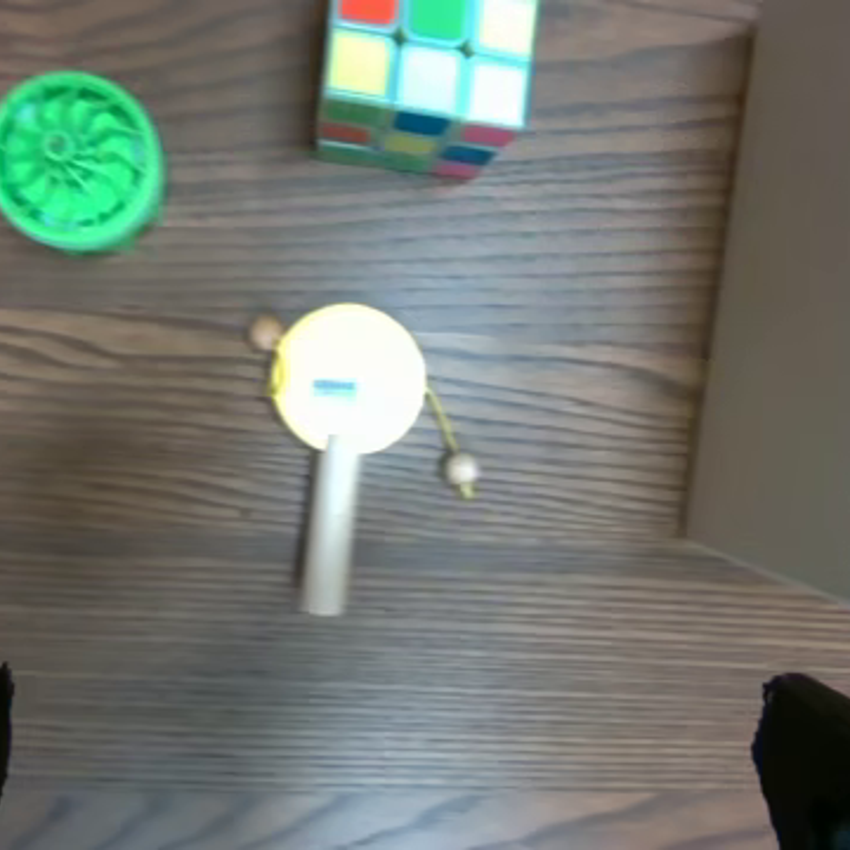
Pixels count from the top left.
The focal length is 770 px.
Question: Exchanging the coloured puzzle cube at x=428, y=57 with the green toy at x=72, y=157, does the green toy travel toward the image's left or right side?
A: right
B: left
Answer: A

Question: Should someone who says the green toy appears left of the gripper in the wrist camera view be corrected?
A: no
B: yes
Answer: A

